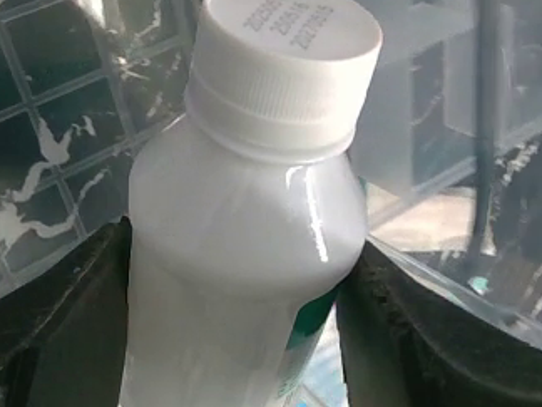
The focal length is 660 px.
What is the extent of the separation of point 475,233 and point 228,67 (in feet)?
0.783

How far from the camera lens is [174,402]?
0.437ft

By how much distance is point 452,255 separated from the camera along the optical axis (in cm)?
30.1

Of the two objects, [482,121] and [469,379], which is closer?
[469,379]

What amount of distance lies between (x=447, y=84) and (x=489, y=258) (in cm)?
11.0

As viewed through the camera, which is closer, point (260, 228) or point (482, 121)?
point (260, 228)

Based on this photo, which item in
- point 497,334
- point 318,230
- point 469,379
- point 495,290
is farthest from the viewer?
point 495,290

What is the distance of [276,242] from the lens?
0.348 ft

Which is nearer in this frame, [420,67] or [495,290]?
[420,67]

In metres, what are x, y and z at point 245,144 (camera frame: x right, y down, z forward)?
(-0.004, -0.009, 0.100)

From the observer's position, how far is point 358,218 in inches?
4.67

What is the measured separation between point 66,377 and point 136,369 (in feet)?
0.153

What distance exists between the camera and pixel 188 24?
0.174 metres

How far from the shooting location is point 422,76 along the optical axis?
240mm

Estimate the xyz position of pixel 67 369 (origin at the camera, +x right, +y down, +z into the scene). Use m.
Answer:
(-0.023, 0.019, 0.075)

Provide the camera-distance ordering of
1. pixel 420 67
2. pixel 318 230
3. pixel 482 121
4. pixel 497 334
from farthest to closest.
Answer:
pixel 482 121
pixel 420 67
pixel 318 230
pixel 497 334

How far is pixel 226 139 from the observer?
0.330 ft

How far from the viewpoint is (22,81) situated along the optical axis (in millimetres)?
153

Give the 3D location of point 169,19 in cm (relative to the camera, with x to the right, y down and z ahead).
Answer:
(-2.7, -4.9, 17.0)

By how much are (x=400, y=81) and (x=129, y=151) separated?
4.15 inches

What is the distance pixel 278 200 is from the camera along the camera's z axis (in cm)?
10.5

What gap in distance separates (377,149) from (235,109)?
0.149 metres

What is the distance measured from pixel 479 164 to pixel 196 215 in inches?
8.21
